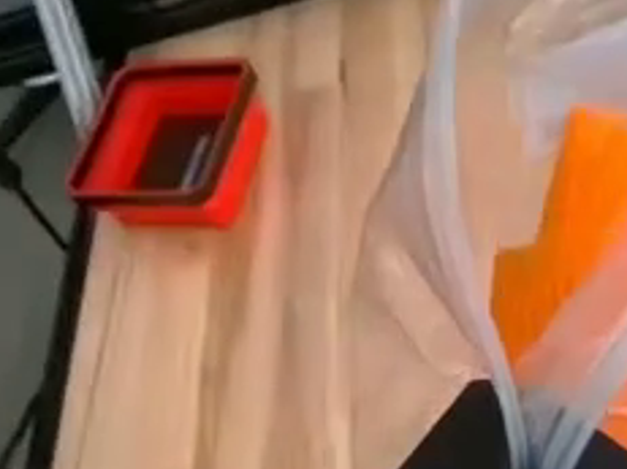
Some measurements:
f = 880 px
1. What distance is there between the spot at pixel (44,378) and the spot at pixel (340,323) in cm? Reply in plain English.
The actual distance between the spot at pixel (44,378) and the spot at pixel (340,323) is close to 20.6 cm.
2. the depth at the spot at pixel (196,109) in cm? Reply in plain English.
Relative to the camera, the spot at pixel (196,109) sits at a depth of 64.7 cm.
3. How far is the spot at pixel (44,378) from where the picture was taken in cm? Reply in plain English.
The range from the camera to the spot at pixel (44,378) is 59.5 cm.
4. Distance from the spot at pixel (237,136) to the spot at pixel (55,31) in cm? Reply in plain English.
The real-world distance between the spot at pixel (55,31) and the spot at pixel (237,136) is approximately 19.3 cm.
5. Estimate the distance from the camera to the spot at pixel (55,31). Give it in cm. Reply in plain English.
The range from the camera to the spot at pixel (55,31) is 69.2 cm.
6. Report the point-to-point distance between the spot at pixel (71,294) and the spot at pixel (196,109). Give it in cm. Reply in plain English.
The vector from the spot at pixel (71,294) to the spot at pixel (196,109) has a length of 15.5 cm.
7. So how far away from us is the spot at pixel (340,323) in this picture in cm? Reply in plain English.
The estimated depth of the spot at pixel (340,323) from the camera is 52.6 cm.
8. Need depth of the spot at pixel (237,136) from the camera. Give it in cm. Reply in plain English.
Along the camera's viewing axis, the spot at pixel (237,136) is 59.2 cm out.
